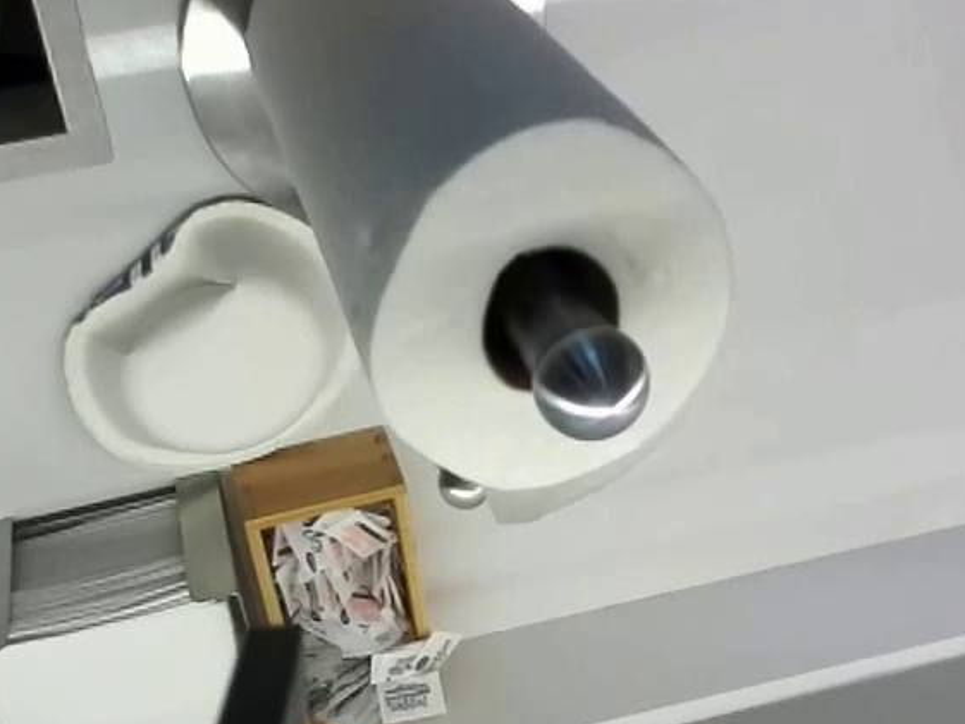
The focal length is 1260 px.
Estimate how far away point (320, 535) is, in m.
0.679
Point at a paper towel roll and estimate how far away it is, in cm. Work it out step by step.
Pixel: (468, 153)
Opposite edges: (346, 315), (587, 75)
Apparent size = sqrt((587 - 346)^2 + (315 - 75)^2) = 340 px
Real size ≈ 9.5 cm
Depth = focal length * real size / apparent size = 1260 * 9.5 / 340 = 35.2 cm
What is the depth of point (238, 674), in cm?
14.2
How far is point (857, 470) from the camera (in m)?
0.822
